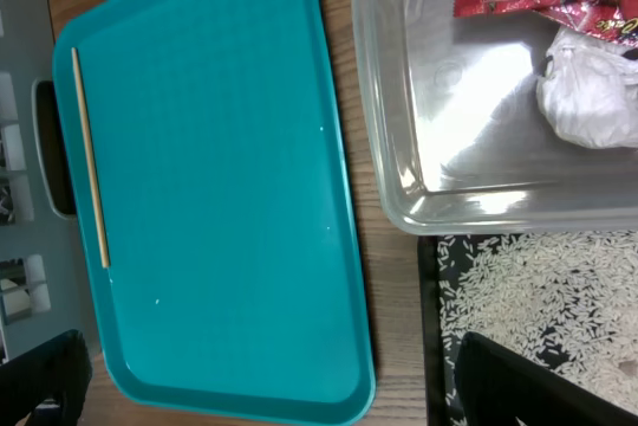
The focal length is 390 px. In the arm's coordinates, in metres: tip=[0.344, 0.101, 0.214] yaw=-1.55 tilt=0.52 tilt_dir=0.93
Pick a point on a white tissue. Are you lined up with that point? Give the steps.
White tissue: at (596, 84)
Spot straight below the gripper: (389, 226)
Offset right in the image: about 0.109 m
Offset up in the image: about 0.090 m
Image right, in the arm's axes = (cos(yaw), sin(yaw)) = (cos(-1.55), sin(-1.55)) = (0.021, -1.000)
Image up, in the arm's axes = (-sin(yaw), cos(yaw)) = (1.000, 0.021)
Move = offset right * image right + offset up * image up = 0.109 * (0.021, -1.000) + 0.090 * (1.000, 0.021) = (0.092, -0.107) m
New position = tip + move = (0.344, 0.101) + (0.092, -0.107) = (0.436, -0.006) m
Length of the move = sqrt(0.092^2 + (-0.107)^2) = 0.141 m
Lined up (within 0.02 m)? 0.141 >= 0.02, so no
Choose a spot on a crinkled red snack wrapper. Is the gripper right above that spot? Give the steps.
Crinkled red snack wrapper: at (617, 23)
Spot straight below the gripper: (389, 226)
Offset right in the image: about 0.112 m
Offset up in the image: about 0.118 m
Image right, in the arm's axes = (cos(yaw), sin(yaw)) = (cos(-1.55), sin(-1.55)) = (0.021, -1.000)
Image up, in the arm's axes = (-sin(yaw), cos(yaw)) = (1.000, 0.021)
Move = offset right * image right + offset up * image up = 0.112 * (0.021, -1.000) + 0.118 * (1.000, 0.021) = (0.120, -0.110) m
New position = tip + move = (0.344, 0.101) + (0.120, -0.110) = (0.464, -0.009) m
Length of the move = sqrt(0.120^2 + (-0.110)^2) = 0.163 m
Lined up (within 0.02 m)? 0.163 >= 0.02, so no
